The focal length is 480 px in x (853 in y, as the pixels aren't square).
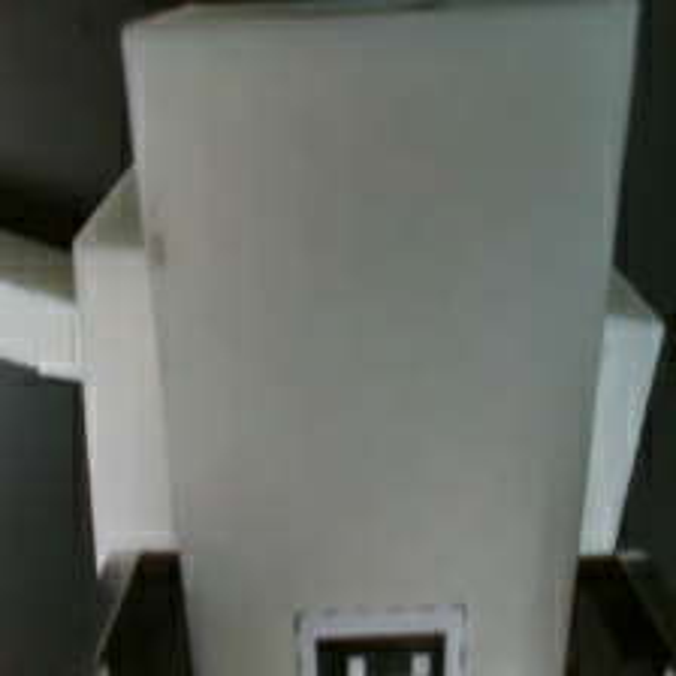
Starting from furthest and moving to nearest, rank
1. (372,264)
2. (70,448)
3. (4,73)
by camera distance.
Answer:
1. (70,448)
2. (4,73)
3. (372,264)

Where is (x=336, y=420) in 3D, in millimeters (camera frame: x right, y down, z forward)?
(-1, 7, 71)

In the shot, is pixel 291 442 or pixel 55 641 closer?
pixel 291 442

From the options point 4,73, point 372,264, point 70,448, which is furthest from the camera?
point 70,448

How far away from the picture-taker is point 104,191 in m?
0.223

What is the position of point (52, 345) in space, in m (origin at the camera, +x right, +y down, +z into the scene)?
(-0.126, 0.003, 0.208)

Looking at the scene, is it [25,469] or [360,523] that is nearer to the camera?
[360,523]

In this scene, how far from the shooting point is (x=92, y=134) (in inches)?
8.54

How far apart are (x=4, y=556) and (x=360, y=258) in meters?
0.280

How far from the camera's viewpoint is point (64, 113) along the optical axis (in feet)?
0.702

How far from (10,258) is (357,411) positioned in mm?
203

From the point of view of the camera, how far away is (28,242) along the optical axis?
217 millimetres

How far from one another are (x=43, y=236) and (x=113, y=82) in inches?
2.15

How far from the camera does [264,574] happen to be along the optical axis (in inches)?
3.01

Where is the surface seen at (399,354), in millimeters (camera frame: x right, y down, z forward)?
(8, 2, 69)

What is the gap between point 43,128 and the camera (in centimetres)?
21.5

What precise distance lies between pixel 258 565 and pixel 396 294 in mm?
33

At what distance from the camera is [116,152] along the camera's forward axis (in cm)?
22.0

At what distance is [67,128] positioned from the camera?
215 mm

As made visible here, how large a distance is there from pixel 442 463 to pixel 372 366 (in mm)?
14

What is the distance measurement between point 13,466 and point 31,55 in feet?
0.393

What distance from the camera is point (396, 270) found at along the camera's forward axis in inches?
2.61
